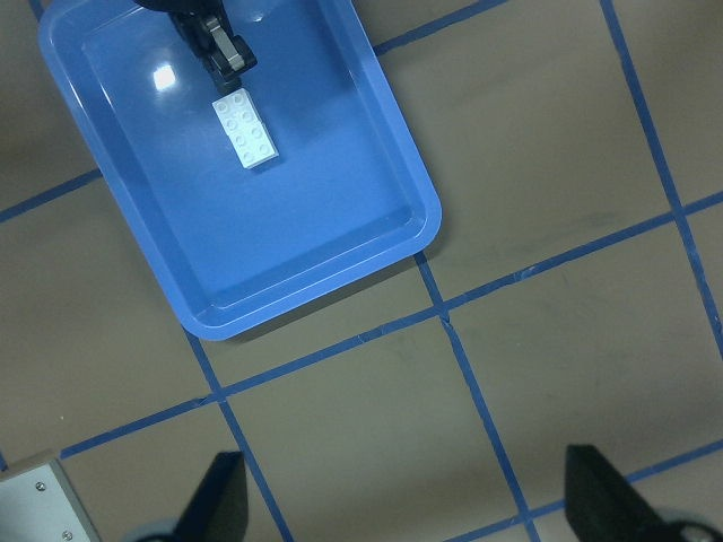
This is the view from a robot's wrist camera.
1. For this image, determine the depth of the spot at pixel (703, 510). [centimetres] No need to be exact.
The camera is separated from the spot at pixel (703, 510) by 53 centimetres.
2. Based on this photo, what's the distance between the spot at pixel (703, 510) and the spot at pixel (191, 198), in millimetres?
The Euclidean distance from the spot at pixel (703, 510) to the spot at pixel (191, 198) measures 600 millimetres.
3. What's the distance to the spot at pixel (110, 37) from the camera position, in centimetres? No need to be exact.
Along the camera's viewing axis, the spot at pixel (110, 37) is 49 centimetres out.
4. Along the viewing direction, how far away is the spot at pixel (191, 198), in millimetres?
The range from the camera to the spot at pixel (191, 198) is 505 millimetres.
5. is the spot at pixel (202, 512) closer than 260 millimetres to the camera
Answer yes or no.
yes
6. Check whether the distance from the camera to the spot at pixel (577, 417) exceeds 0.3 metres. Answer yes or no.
yes
